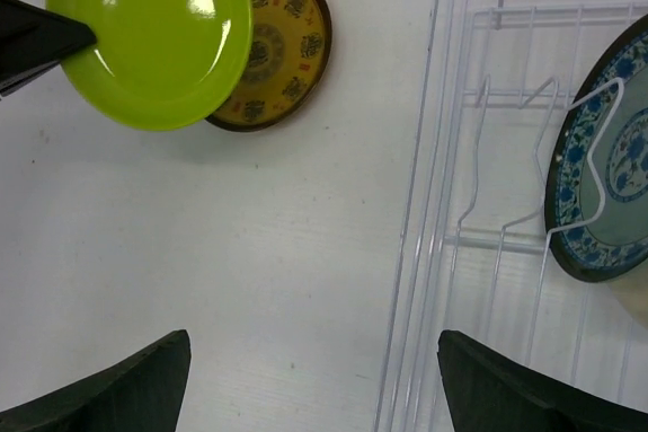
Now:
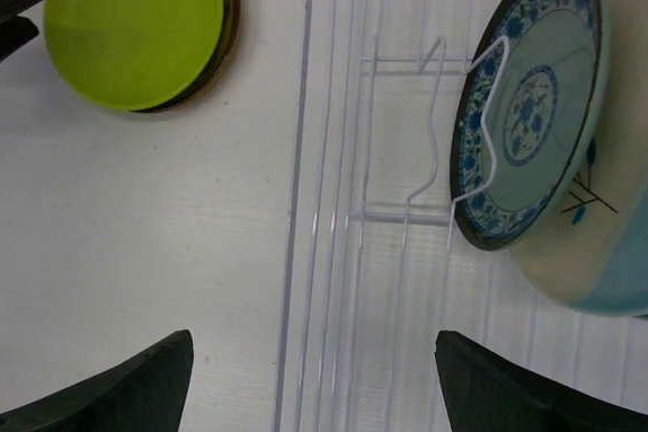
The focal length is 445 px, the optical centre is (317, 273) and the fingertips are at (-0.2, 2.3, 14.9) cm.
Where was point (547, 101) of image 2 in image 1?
out of view
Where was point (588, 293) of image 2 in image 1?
out of view
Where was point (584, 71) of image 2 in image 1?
out of view
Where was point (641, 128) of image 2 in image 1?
out of view
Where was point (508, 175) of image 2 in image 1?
[612, 210]
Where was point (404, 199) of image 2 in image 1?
[498, 226]
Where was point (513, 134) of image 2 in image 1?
[618, 171]
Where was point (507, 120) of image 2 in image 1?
[612, 156]
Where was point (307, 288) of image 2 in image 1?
[397, 306]
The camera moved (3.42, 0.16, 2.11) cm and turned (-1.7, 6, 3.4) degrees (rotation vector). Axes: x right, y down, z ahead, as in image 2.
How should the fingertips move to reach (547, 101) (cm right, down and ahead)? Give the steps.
In image 1: out of view, so can't triangulate
Depth by eye ~ 22.6 cm
Right of the camera ~ 11.8 cm
Down from the camera ~ -8.9 cm
From the fingertips = (right, down, depth) - fingertips = (11.8, -8.9, 22.6) - (-0.2, 2.3, 14.9) = (12.0, -11.2, 7.7) cm
Between the fingers? no
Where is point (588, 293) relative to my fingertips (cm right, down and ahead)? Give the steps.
In image 1: out of view, so can't triangulate
Depth by eye ~ 21.2 cm
Right of the camera ~ 13.1 cm
Down from the camera ~ 1.0 cm
From the fingertips = (right, down, depth) - fingertips = (13.1, 1.0, 21.2) - (-0.2, 2.3, 14.9) = (13.3, -1.3, 6.3) cm
Between the fingers? no
